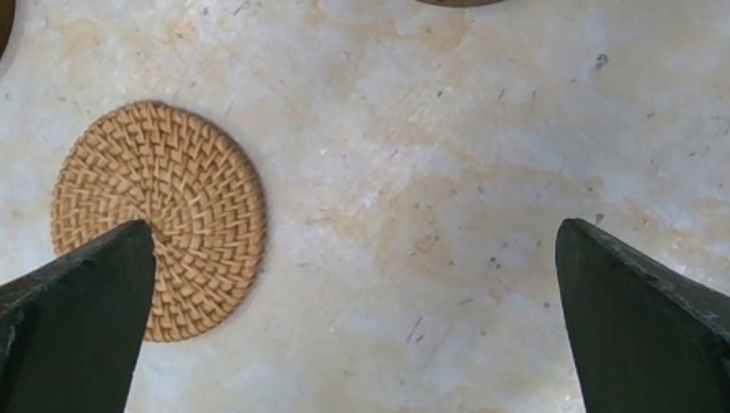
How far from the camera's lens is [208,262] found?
29.1 centimetres

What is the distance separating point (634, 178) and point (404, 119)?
0.283ft

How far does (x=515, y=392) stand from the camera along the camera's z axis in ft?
0.882

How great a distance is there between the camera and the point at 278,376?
0.962 feet

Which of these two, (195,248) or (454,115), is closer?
(454,115)

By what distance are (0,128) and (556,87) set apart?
0.243 meters

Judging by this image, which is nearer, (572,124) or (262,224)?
(572,124)

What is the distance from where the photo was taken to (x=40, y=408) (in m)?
0.098

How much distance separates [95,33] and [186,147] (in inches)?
2.68

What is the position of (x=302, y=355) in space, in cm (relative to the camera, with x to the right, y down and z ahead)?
(-2.5, 5.9, 29.0)

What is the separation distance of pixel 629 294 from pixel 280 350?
0.658 feet

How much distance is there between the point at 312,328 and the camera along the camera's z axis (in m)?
0.287

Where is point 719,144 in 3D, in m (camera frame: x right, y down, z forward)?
(0.123, -0.022, 0.241)

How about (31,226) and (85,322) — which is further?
(31,226)

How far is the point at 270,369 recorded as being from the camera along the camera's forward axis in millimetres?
294

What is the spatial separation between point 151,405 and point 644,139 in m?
0.227

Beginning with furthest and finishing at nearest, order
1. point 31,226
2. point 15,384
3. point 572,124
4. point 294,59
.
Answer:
point 31,226, point 294,59, point 572,124, point 15,384

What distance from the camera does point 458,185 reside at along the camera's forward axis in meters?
0.267

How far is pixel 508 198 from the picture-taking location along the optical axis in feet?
0.860

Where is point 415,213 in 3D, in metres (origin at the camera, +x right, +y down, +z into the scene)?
(0.019, 0.002, 0.272)

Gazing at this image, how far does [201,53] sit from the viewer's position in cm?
28.8

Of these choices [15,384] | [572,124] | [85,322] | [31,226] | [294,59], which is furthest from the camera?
[31,226]
